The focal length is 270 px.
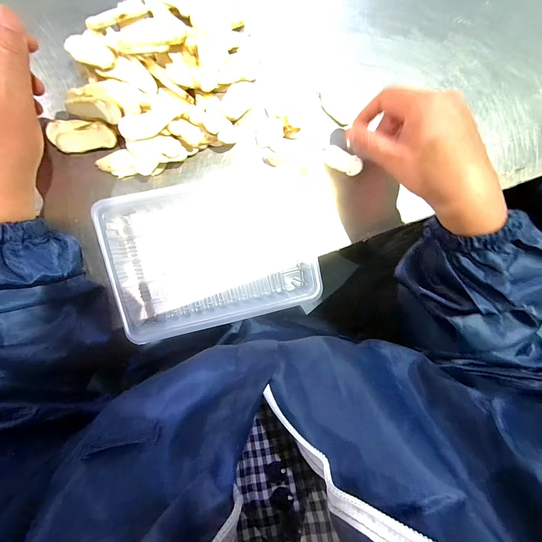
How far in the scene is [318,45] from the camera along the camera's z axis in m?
0.298

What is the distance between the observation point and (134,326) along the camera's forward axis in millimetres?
271

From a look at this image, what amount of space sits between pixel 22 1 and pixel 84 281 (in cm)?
32.7

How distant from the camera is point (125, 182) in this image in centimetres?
28.0

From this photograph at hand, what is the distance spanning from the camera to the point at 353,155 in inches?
11.85

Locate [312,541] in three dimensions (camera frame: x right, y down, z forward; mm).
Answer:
(21, 139, 136)

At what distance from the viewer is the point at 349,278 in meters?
0.552

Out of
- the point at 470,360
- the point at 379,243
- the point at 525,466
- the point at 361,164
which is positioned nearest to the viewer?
the point at 525,466

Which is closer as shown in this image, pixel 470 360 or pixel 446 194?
pixel 446 194

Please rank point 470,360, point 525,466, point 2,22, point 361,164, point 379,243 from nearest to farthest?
point 525,466
point 2,22
point 470,360
point 361,164
point 379,243

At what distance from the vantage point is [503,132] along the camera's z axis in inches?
13.19

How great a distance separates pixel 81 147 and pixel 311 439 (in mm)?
330

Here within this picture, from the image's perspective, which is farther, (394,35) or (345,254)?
(345,254)

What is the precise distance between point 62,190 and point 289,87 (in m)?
0.266

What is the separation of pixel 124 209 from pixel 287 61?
9.41 inches

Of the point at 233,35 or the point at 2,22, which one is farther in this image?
the point at 233,35

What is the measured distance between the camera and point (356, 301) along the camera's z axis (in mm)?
549

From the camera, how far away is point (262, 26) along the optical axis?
28.7cm

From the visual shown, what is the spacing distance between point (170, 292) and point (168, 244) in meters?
0.054

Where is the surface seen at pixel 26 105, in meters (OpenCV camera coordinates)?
(-0.184, -0.125, 0.200)

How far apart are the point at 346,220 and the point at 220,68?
0.675 ft

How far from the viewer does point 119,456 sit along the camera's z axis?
0.174m

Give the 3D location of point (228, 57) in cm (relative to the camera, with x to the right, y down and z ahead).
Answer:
(-4.3, -21.6, 26.9)
